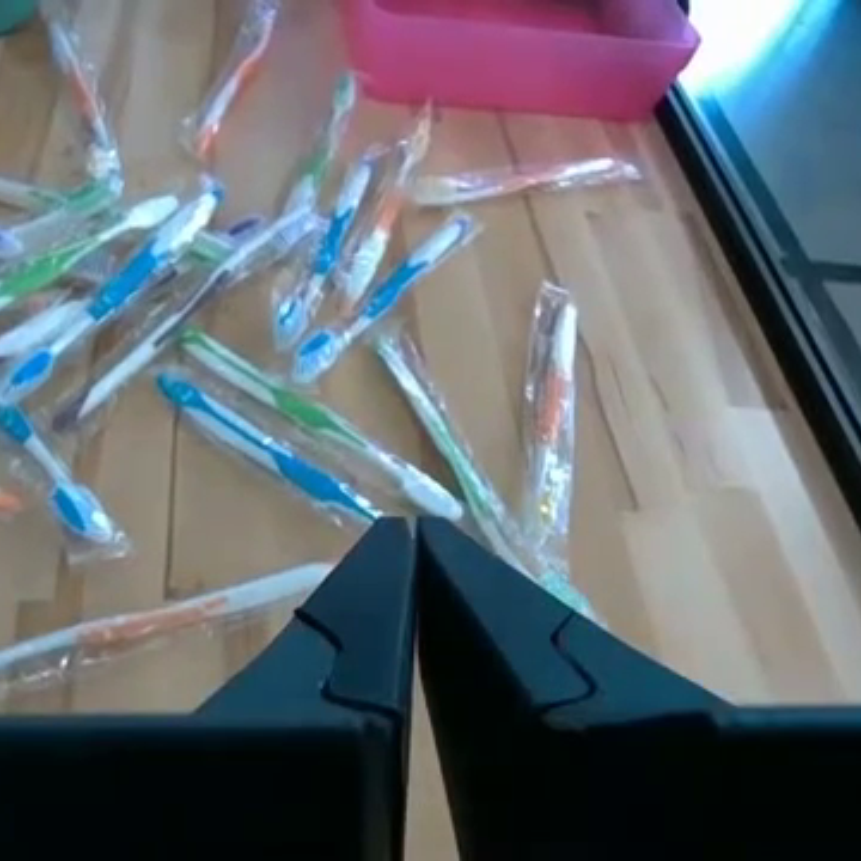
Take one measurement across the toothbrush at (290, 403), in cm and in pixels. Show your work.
Real size ≈ 16.3 cm
Edge pixels: (185, 335), (460, 513)
Apparent size = sqrt((460 - 185)^2 + (513 - 335)^2) = 328 px
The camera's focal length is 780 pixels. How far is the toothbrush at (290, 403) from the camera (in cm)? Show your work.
Distance = focal length * real size / apparent size = 780 * 16.3 / 328 = 38.8 cm
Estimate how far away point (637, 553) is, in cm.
37.7
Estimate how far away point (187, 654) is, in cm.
31.0
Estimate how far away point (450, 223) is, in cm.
48.9
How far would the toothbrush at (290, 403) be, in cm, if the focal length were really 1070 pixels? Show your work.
Distance = focal length * real size / apparent size = 1070 * 16.3 / 328 = 53.2 cm
